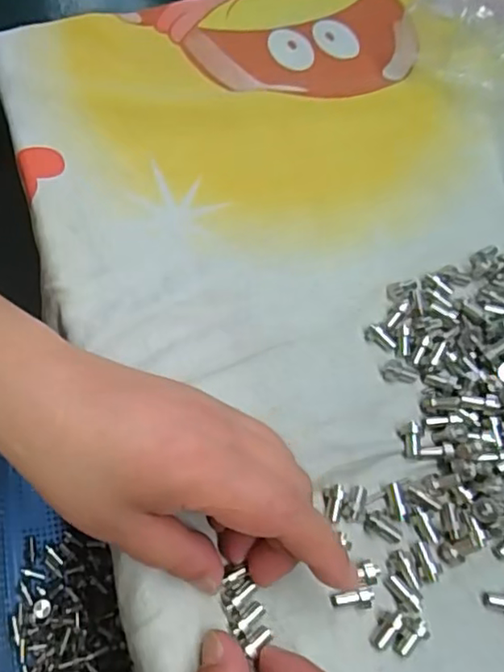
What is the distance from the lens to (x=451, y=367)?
11.69 inches

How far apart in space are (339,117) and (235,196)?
8.6 cm

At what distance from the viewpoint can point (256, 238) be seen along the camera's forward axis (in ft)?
1.052

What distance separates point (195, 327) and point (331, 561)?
0.127 meters

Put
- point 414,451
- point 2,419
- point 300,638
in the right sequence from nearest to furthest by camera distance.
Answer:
point 2,419
point 300,638
point 414,451

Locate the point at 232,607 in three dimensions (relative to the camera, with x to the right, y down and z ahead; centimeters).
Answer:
(-1.0, 10.8, 23.6)

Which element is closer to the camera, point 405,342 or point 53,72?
point 405,342

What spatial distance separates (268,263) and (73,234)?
0.105 m

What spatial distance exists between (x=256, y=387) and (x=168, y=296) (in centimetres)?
6.4

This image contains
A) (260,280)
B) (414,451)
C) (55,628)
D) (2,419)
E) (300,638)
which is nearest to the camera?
(2,419)

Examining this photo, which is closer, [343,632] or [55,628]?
[343,632]

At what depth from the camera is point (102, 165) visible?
0.325 m

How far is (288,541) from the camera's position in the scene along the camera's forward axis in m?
0.204

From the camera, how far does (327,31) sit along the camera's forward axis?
393 mm

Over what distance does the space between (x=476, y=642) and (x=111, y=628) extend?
0.205 meters

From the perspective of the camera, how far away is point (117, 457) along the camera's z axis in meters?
0.195

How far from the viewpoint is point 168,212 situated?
31.9 cm

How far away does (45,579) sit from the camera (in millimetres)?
354

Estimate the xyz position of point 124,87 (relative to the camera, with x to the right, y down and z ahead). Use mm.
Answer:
(-80, -155, 350)

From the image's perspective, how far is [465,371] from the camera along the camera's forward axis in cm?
29.7

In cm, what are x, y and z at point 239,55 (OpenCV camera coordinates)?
(-1.1, -18.6, 38.5)

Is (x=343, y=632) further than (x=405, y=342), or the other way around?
(x=405, y=342)

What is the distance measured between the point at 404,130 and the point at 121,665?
1.187 feet
